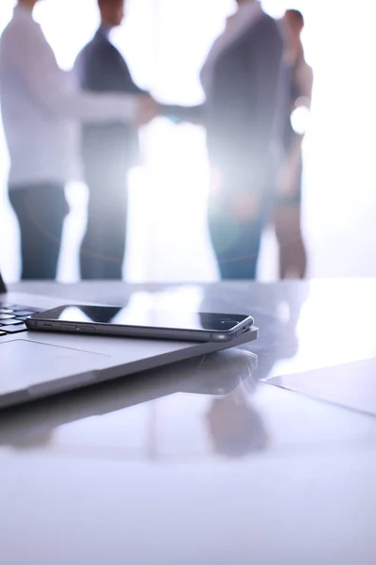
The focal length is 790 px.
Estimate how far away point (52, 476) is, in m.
1.411
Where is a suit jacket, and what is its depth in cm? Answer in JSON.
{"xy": [244, 107], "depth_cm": 350.8}
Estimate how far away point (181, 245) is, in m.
3.570
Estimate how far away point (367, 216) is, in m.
3.550
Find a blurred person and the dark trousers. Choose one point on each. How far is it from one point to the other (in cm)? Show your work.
Blurred person: at (293, 153), depth ≈ 349.5 cm
Dark trousers: at (104, 223), depth ≈ 346.5 cm
Offset across the image ≈ 88.7 cm
Depth offset = 349.5 − 346.5 = 3.0 cm
Distance = √(offset across the image² + depth offset²) = √(88.7² + 3.0²) = 88.8 cm
